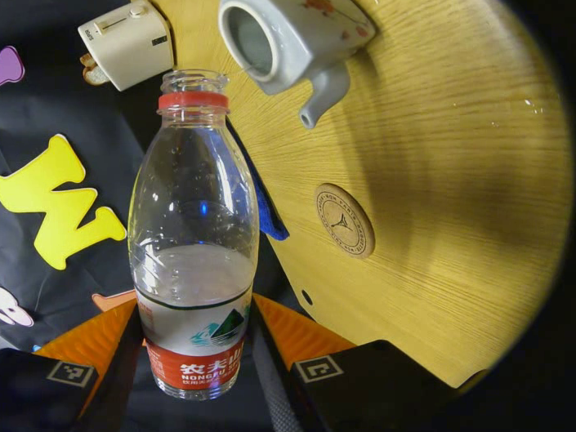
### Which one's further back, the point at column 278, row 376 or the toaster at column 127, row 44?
the toaster at column 127, row 44

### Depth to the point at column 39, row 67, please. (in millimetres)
about 312 mm

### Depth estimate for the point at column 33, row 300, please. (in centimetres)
about 47.7 cm

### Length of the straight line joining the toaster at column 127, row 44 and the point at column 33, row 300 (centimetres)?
about 84.8 cm

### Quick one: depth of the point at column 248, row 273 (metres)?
about 0.111 m

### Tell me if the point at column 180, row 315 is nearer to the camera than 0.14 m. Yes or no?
yes

